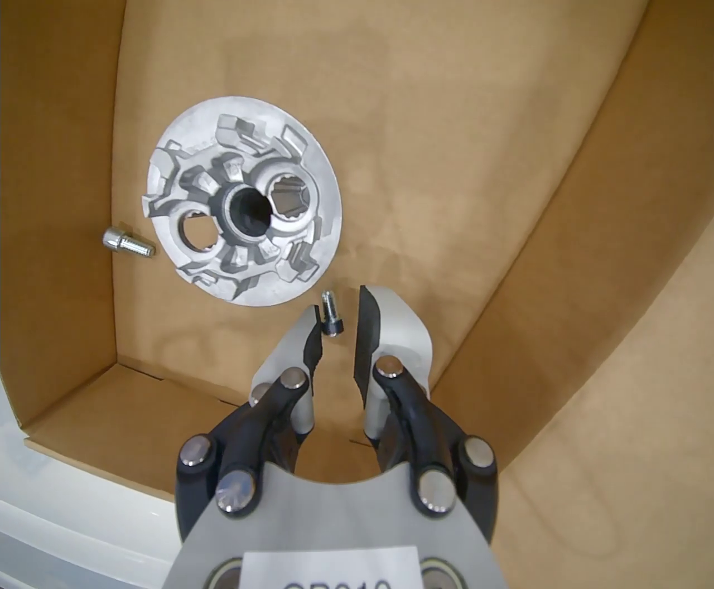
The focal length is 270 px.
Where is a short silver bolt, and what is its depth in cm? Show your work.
Pixel: (128, 242)
Edge pixels: (103, 235), (155, 253)
Apparent size = sqrt((155 - 103)^2 + (253 - 235)^2) = 55 px
Physical size: about 2.7 cm
Depth = focal length * physical size / apparent size = 270 * 2.7 / 55 = 13.3 cm
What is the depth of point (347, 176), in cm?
12.4
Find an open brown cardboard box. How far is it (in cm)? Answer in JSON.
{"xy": [447, 139], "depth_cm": 11.5}
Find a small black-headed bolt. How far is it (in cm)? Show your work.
Pixel: (332, 316)
Edge pixels: (332, 291), (333, 337)
Apparent size = sqrt((333 - 332)^2 + (337 - 291)^2) = 46 px
Physical size: about 2.0 cm
Depth = focal length * physical size / apparent size = 270 * 2.0 / 46 = 11.7 cm
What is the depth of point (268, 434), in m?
0.069
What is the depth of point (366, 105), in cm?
11.2
